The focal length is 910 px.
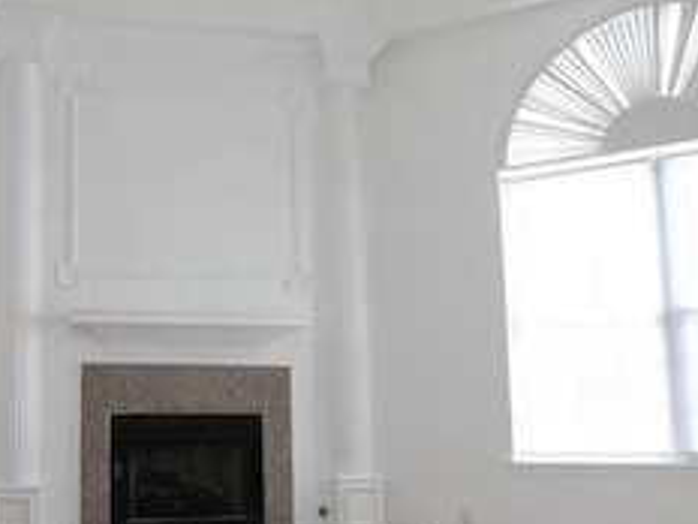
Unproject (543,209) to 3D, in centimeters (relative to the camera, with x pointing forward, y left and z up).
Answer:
(622, -119, 32)

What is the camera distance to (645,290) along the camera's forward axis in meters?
5.90

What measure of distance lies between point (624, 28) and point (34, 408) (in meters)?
4.32

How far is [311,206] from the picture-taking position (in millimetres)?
6299

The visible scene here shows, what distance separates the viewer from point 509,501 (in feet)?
19.1

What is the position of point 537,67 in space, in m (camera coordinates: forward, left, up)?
(6.23, -1.14, 1.22)

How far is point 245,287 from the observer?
19.6 ft

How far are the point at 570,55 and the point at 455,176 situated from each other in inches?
39.6

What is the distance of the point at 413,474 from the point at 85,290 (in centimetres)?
245

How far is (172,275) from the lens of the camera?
5.79 meters

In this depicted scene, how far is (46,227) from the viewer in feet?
18.2

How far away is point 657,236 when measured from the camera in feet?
19.4

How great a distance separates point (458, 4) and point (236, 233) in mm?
2067

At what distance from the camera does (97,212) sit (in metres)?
5.69

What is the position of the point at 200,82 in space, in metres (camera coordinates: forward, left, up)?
(6.13, 1.03, 1.20)

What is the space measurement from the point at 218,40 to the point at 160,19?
18.1 inches

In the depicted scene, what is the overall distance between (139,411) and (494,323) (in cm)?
232

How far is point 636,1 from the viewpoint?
239 inches
